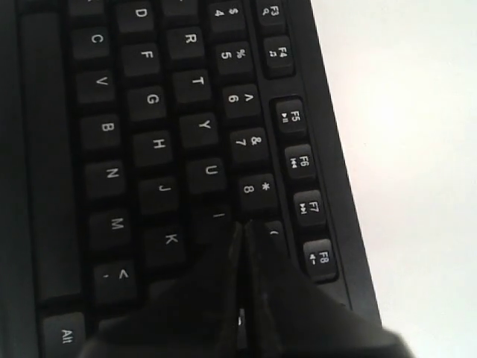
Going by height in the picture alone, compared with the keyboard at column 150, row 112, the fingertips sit lower.
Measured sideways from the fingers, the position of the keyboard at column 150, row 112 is 3.6 cm left.
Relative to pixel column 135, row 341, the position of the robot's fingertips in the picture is higher.
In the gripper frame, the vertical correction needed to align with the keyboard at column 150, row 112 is 4.2 cm up.
